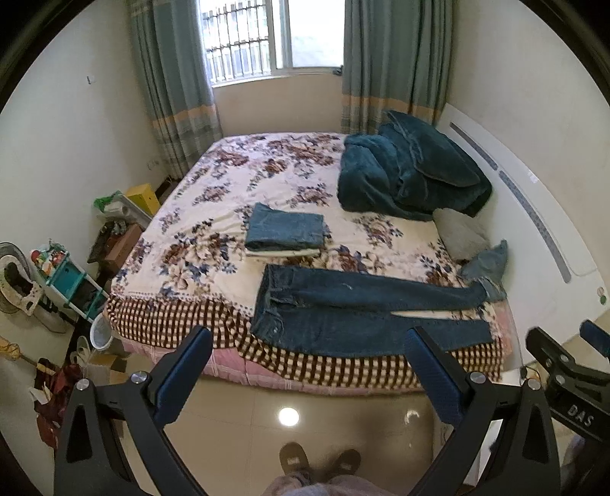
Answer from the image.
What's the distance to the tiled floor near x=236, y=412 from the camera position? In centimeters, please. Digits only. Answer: 109.5
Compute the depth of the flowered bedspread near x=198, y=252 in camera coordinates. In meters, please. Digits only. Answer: 0.852
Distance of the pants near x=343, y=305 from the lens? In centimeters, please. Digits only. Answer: 69.3
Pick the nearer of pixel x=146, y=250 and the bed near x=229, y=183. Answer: pixel x=146, y=250
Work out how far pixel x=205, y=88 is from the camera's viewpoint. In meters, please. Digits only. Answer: 1.338
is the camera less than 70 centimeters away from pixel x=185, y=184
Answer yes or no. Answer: No.
